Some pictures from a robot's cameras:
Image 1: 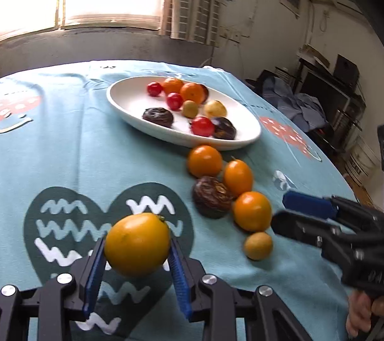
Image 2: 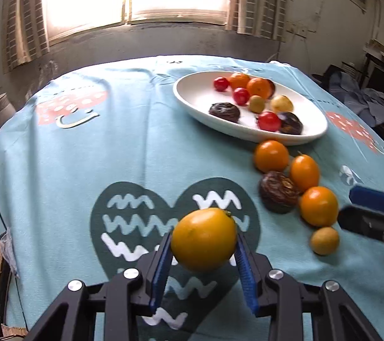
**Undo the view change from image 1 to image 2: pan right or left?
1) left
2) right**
2

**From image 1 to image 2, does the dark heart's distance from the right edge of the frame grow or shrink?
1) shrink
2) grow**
1

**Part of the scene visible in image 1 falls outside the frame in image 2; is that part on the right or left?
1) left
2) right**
2

